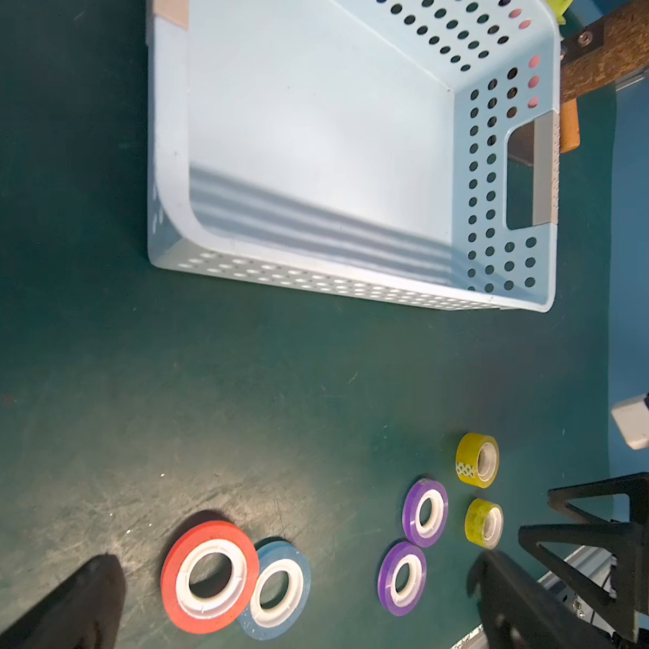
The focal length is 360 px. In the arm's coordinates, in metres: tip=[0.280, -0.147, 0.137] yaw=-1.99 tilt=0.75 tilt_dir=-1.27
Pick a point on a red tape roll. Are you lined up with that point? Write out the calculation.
Red tape roll: pixel (198, 614)
Going straight down, the gripper lands at: (170, 442)
Offset right in the picture ~ 0.014 m
Offset up in the picture ~ -0.090 m
Picture right, in the arm's axes = (cos(yaw), sin(yaw)) = (cos(-1.99), sin(-1.99)) = (-0.407, -0.913)
Picture up, in the arm's axes = (-sin(yaw), cos(yaw)) = (0.913, -0.407)
Move = offset right * picture right + offset up * picture up = 0.014 * (-0.407, -0.913) + (-0.090) * (0.913, -0.407) = (-0.088, 0.024) m
New position = tip + move = (0.280, -0.147) + (-0.088, 0.024) = (0.192, -0.123) m
Length of the move = sqrt((-0.088)**2 + 0.024**2) = 0.091 m
Lined up (within 0.02 m)? 0.091 >= 0.02, so no
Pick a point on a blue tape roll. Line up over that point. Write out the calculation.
Blue tape roll: pixel (281, 557)
Going straight down, the gripper lands at: (170, 442)
Offset right in the picture ~ 0.069 m
Offset up in the picture ~ -0.079 m
Picture right, in the arm's axes = (cos(yaw), sin(yaw)) = (cos(-1.99), sin(-1.99)) = (-0.407, -0.913)
Picture up, in the arm's axes = (-sin(yaw), cos(yaw)) = (0.913, -0.407)
Move = offset right * picture right + offset up * picture up = 0.069 * (-0.407, -0.913) + (-0.079) * (0.913, -0.407) = (-0.100, -0.031) m
New position = tip + move = (0.280, -0.147) + (-0.100, -0.031) = (0.180, -0.178) m
Length of the move = sqrt((-0.100)**2 + (-0.031)**2) = 0.105 m
Lined up before moving (within 0.02 m)? 0.105 >= 0.02, so no
